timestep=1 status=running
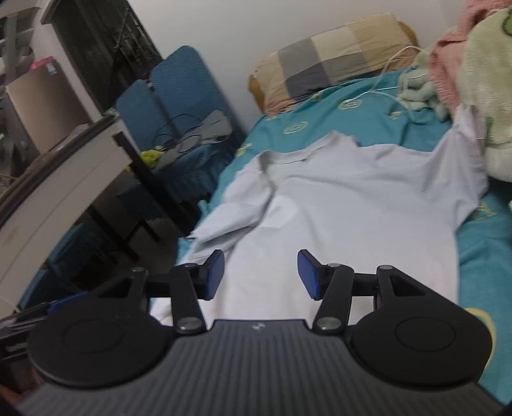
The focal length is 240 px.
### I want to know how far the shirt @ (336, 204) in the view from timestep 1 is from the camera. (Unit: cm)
Approx. 33.2 cm.

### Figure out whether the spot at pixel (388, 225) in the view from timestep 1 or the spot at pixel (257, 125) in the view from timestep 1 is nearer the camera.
The spot at pixel (388, 225) in the view from timestep 1.

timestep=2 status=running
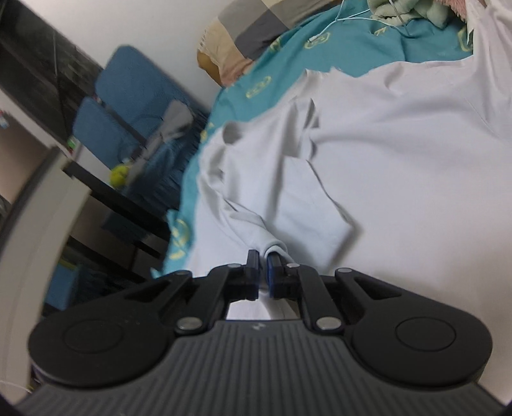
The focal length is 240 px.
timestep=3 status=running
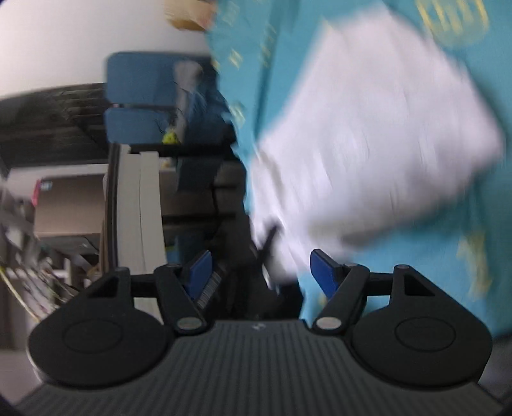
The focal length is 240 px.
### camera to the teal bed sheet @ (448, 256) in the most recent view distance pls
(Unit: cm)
Approx. 14.4 cm.

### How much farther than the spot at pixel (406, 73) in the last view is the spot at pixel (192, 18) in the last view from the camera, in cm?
Approx. 59.7 cm.

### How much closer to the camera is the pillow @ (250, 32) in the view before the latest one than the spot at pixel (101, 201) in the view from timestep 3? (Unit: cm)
112.4 cm.

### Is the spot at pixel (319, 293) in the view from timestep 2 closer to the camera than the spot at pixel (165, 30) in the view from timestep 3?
Yes.

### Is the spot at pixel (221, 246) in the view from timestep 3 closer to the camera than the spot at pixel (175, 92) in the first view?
No.

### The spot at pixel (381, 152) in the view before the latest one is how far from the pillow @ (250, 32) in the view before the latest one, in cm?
Approx. 69.1 cm.

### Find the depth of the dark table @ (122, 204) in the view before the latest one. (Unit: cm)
Approx. 68.7 cm.

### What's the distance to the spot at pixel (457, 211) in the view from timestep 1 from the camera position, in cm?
Approx. 21.7 cm.

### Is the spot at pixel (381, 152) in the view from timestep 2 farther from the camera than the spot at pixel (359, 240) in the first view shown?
No.

